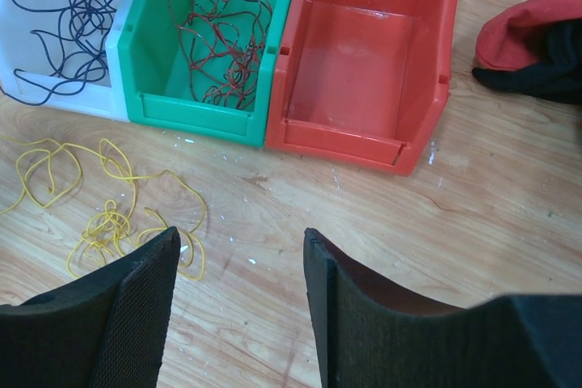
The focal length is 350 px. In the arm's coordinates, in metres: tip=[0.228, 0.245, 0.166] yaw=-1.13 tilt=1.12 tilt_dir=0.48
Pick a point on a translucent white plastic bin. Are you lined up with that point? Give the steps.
Translucent white plastic bin: pixel (8, 23)
Where the gripper would land if lowered straight down: (262, 260)
Error right in the picture ≈ -0.207 m
Error up in the picture ≈ 0.187 m
Picture right, in the arm's axes = (cos(yaw), sin(yaw)) = (cos(-1.13), sin(-1.13)) = (0.427, -0.904)
Picture up, in the arm's axes = (-sin(yaw), cos(yaw)) = (0.904, 0.427)
Move = error right · picture right + error up · picture up = -0.207 · (0.427, -0.904) + 0.187 · (0.904, 0.427) = (0.081, 0.267) m
Goal = tip + move = (0.228, 0.245) + (0.081, 0.267) = (0.309, 0.512) m
Distance to move = √(0.081² + 0.267²) = 0.279 m
Lined up (within 0.02 m)? 0.279 ≥ 0.02, so no
